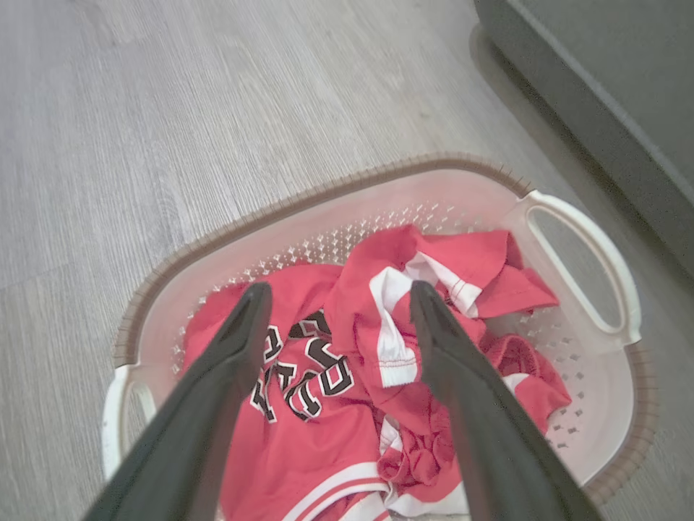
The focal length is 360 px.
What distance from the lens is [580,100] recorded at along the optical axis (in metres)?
0.356

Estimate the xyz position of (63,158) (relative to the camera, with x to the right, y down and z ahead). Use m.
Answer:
(-0.348, -0.125, 0.421)

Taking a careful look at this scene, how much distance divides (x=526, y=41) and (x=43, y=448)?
0.644 meters

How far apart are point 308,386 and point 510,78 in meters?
0.493

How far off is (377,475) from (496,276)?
0.165 meters

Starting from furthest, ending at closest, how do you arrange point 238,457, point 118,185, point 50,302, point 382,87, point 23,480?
point 382,87
point 118,185
point 50,302
point 23,480
point 238,457

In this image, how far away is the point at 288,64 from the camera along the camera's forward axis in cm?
48.4

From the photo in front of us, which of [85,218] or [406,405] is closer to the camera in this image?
[406,405]

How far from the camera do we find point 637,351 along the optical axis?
20.7cm

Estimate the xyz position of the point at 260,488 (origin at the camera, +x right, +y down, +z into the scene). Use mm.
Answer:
(-61, 160, 249)

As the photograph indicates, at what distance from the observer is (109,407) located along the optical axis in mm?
183

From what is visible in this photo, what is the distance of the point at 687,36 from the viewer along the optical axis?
246 mm

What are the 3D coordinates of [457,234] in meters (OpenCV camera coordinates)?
(0.098, -0.023, 0.314)

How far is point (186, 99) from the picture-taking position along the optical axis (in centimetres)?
45.7

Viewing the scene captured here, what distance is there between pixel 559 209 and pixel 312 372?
209 mm

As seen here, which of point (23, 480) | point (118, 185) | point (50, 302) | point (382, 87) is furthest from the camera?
point (382, 87)

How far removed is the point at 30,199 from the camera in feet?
1.318

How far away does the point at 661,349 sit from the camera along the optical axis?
36.9 cm

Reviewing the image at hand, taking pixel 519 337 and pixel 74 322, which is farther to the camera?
pixel 74 322

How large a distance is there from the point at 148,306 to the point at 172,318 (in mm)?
21

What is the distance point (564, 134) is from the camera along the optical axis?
0.455 metres

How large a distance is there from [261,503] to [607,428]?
0.230 meters

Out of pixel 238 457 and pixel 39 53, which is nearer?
pixel 238 457
